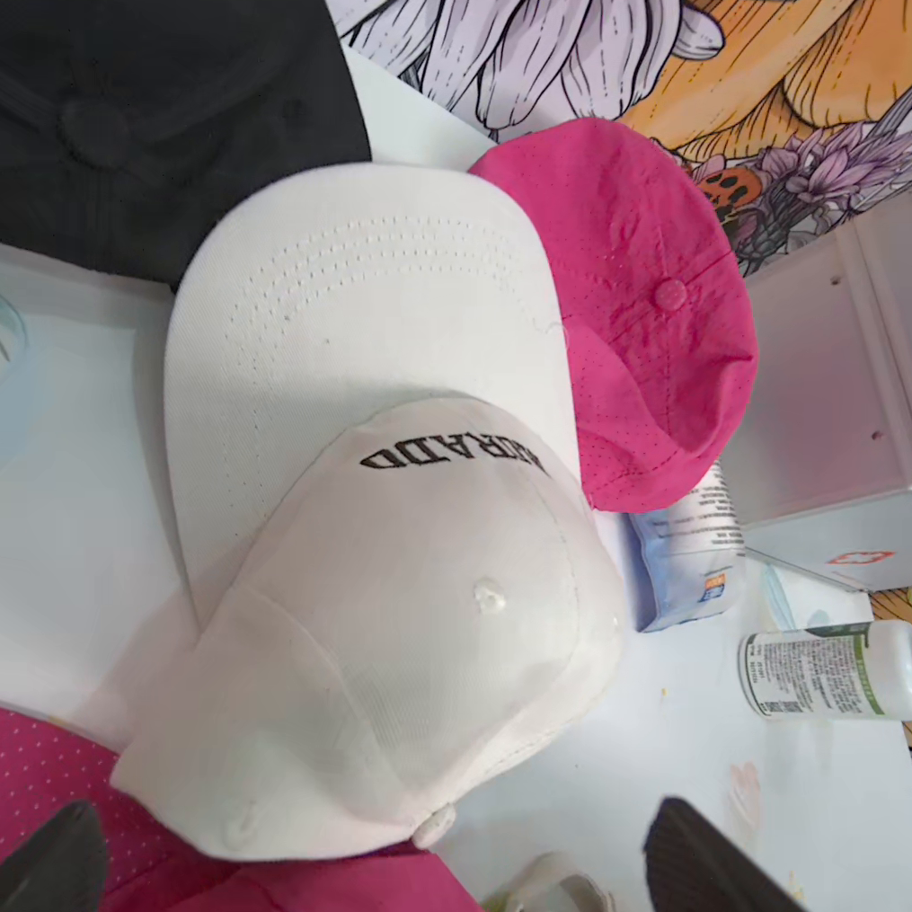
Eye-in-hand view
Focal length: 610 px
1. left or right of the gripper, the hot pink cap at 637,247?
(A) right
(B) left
(A)
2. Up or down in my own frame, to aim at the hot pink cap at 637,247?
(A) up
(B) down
(A)
